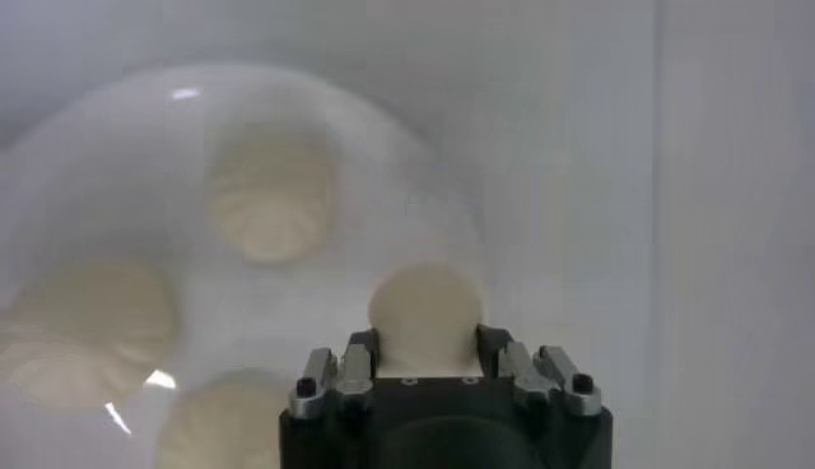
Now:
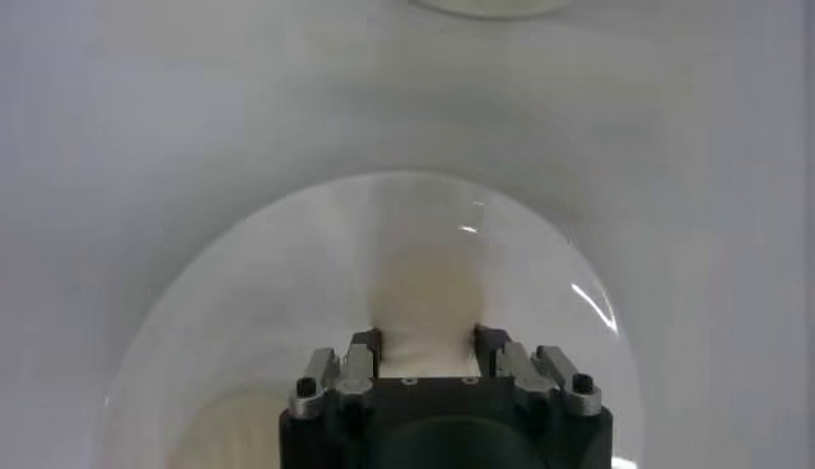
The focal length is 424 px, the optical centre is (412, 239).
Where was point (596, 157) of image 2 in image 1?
[446, 110]
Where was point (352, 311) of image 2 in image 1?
[202, 217]
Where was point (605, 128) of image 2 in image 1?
[456, 86]
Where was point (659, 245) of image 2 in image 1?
[500, 192]
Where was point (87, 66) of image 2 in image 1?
out of view
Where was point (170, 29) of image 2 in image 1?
out of view
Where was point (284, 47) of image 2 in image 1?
out of view
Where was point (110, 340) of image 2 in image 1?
out of view
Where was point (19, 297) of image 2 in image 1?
out of view
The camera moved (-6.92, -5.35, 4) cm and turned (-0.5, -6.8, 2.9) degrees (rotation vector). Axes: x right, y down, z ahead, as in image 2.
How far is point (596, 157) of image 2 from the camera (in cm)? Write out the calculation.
Match in image 1: (446, 110)
Lens distortion: small
Without the rotation = (446, 110) rotated by (0.5, 6.8, -2.9) degrees = (491, 101)
Parallax in x = 491 - 596 = -105 px
Pixels from centre = 491 - 412 = 79 px
Depth = (focal length · move right - pixels from centre · move ahead) / parallax = (424 · (-6.92) - 79 · 4) / (-105) = (-2934.08 - 316) / (-105) = -3250.08 / (-105) = 31.0 cm
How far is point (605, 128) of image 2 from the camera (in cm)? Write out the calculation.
Match in image 1: (456, 86)
Lens distortion: small
Without the rotation = (456, 86) rotated by (0.5, 6.8, -2.9) degrees = (500, 76)
Parallax in x = 500 - 605 = -105 px
Pixels from centre = 500 - 412 = 88 px
Depth = (focal length · move right - pixels from centre · move ahead) / parallax = (424 · (-6.92) - 88 · 4) / (-105) = (-2934.08 - 352) / (-105) = -3286.08 / (-105) = 31.3 cm
